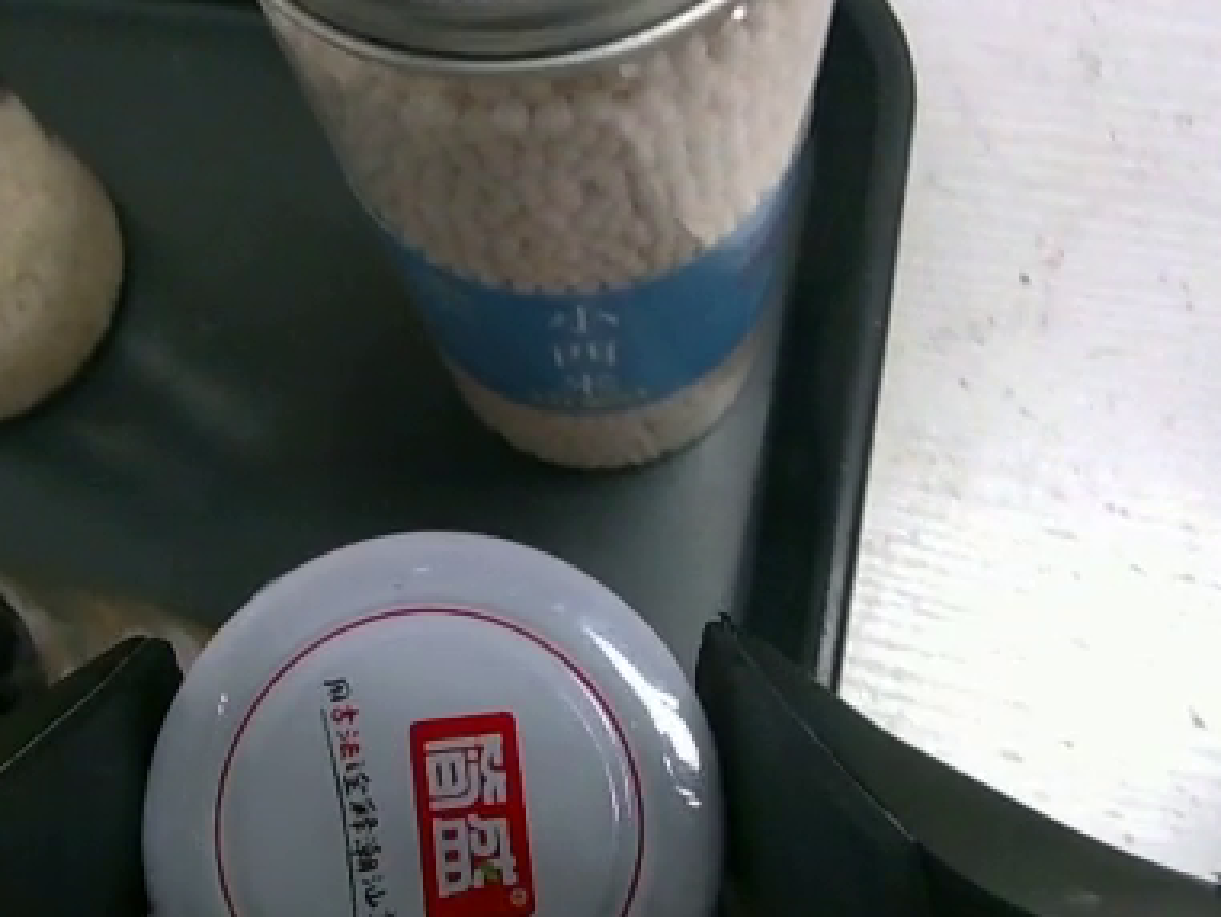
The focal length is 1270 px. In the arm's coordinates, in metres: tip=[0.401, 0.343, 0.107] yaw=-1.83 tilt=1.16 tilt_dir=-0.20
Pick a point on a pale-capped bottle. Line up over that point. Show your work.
Pale-capped bottle: pixel (434, 841)
Where the gripper would land: (437, 662)
Gap right in the image ~ 0.002 m
Gap up in the image ~ -0.021 m
Image right, in the arm's axes = (cos(yaw), sin(yaw)) = (cos(-1.83), sin(-1.83)) = (-0.256, -0.967)
Image up, in the arm's axes = (-sin(yaw), cos(yaw)) = (0.967, -0.256)
Move = gap right * image right + gap up * image up = 0.002 * (-0.256, -0.967) + (-0.021) * (0.967, -0.256) = (-0.021, 0.003) m
Target = tip + move = (0.401, 0.343) + (-0.021, 0.003) = (0.380, 0.346) m
Length of the move = sqrt((-0.021)**2 + 0.003**2) = 0.021 m
Lined up to begin with (within 0.02 m)? 0.021 >= 0.02, so no
